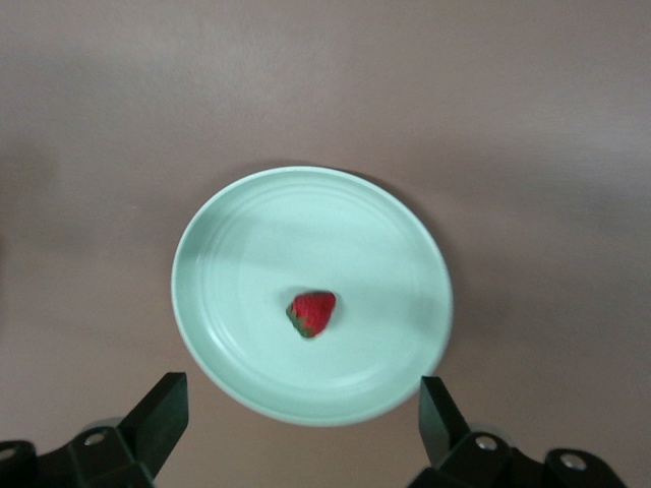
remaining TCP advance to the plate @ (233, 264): 14.0 cm
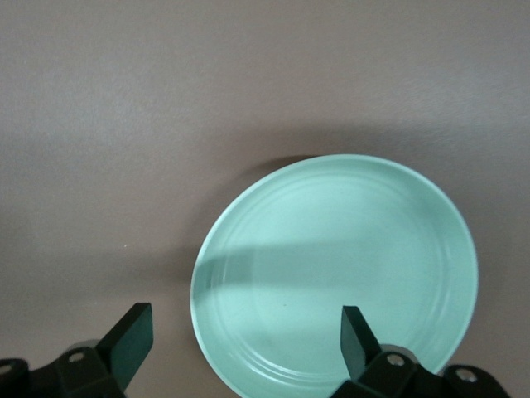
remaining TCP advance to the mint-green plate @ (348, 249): 7.4 cm
